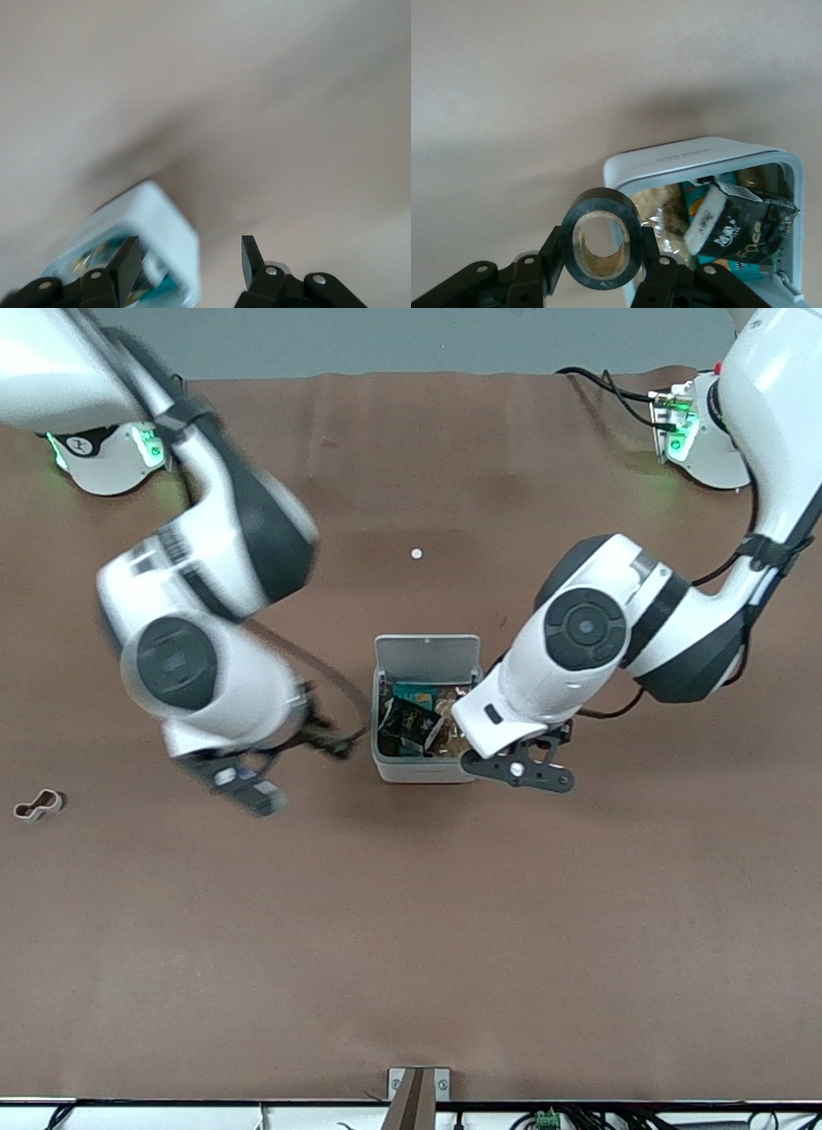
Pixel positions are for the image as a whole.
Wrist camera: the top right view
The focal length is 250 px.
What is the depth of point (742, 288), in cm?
9.5
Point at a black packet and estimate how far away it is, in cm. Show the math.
Location: (739, 224)
Endpoints: (698, 212), (782, 243)
Apparent size = sqrt((782 - 698)^2 + (243 - 212)^2) = 90 px
Actual size ≈ 7.0 cm
Depth = focal length * actual size / apparent size = 250 * 7.0 / 90 = 19.4 cm
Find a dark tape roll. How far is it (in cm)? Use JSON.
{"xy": [602, 239], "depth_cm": 30.6}
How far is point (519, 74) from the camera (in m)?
0.26
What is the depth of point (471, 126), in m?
0.26
